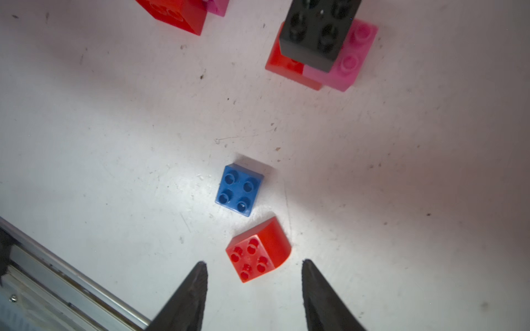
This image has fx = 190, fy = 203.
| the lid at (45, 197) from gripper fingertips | can't see any lid |
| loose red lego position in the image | (258, 251) |
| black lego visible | Y |
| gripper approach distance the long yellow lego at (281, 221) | not in view |
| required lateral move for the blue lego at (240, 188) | left |
